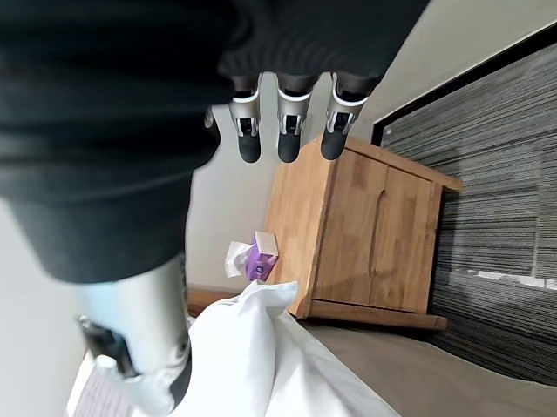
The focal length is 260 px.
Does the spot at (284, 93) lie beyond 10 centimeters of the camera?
yes
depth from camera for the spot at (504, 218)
roughly 64.5 centimeters
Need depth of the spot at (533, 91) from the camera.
roughly 64.3 centimeters
